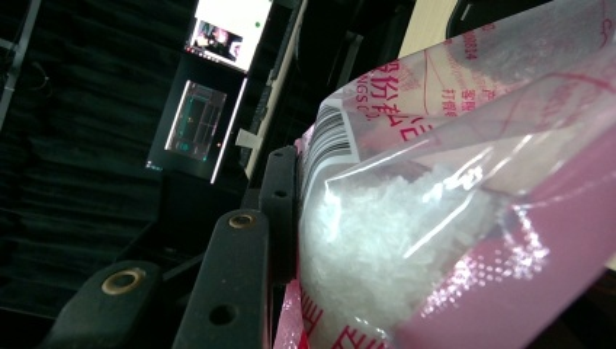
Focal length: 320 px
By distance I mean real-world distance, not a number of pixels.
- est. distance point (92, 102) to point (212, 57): 0.87 meters
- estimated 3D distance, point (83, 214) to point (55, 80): 0.87 meters
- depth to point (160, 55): 2.03 meters
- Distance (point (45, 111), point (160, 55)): 0.81 meters
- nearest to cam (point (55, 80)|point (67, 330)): Point (67, 330)
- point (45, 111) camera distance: 1.99 meters
